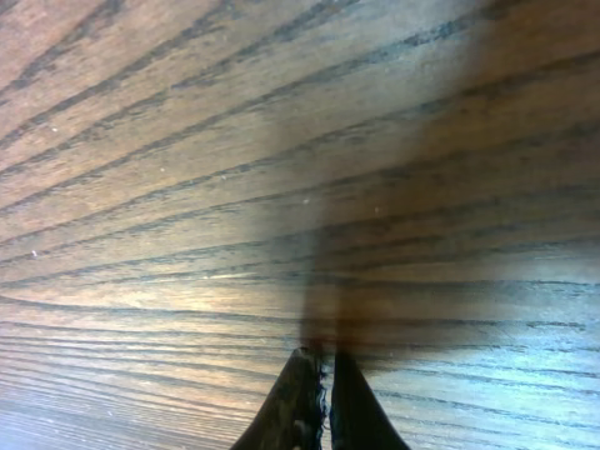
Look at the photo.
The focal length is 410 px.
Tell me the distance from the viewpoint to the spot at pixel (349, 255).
3.0 in

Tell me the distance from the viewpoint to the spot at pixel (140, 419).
6.5 in

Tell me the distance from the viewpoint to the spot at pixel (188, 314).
4.3 in

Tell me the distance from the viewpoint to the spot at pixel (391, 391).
3.7 in

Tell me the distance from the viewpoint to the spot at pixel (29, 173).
4.0 in

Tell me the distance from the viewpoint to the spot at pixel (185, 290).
4.1 in

